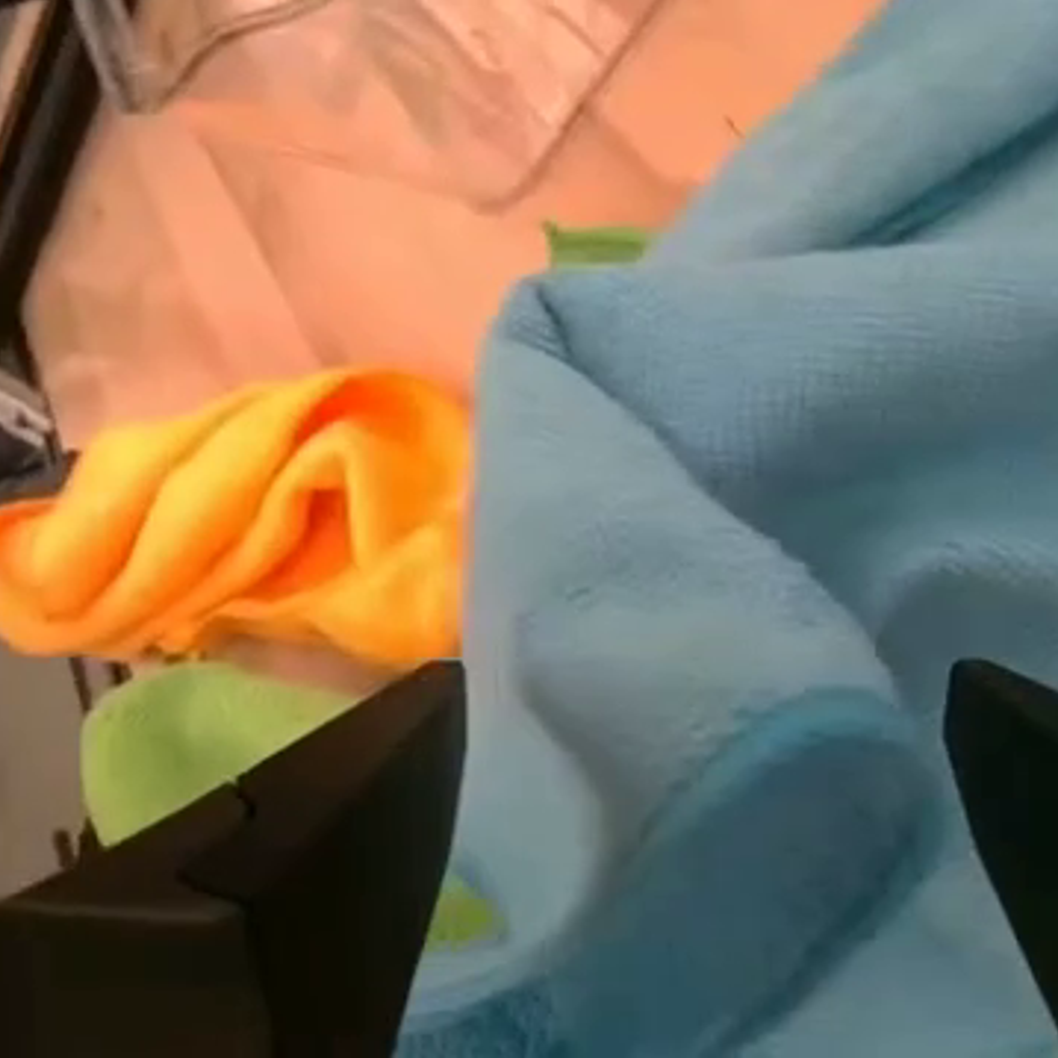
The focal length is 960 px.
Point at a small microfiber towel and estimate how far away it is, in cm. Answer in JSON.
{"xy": [249, 517], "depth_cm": 32.8}
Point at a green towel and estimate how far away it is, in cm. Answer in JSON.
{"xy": [184, 729], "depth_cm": 28.0}
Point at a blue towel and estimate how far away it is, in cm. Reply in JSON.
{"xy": [912, 434], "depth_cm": 13.2}
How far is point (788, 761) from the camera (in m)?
0.104
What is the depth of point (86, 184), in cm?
54.4
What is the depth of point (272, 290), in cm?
38.9
